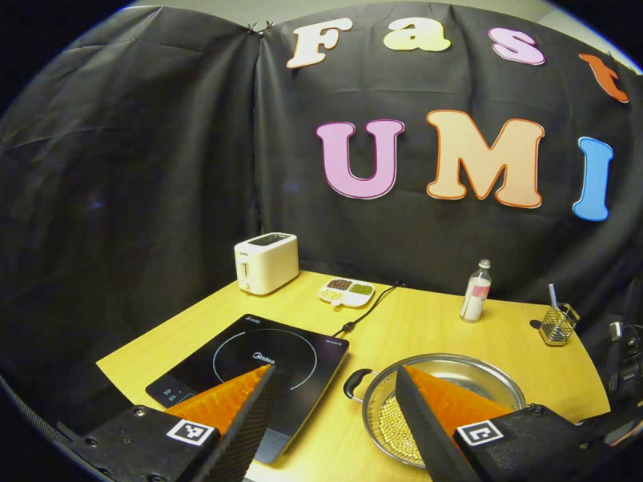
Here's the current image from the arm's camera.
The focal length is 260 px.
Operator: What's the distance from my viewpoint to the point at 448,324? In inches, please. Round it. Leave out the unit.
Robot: 22
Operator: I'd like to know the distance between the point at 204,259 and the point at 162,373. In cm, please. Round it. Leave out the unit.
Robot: 58
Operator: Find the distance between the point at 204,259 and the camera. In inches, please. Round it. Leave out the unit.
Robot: 36
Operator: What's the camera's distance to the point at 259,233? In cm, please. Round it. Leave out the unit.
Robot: 110
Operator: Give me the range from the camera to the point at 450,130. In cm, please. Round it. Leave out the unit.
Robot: 60
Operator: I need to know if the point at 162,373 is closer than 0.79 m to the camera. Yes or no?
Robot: Yes
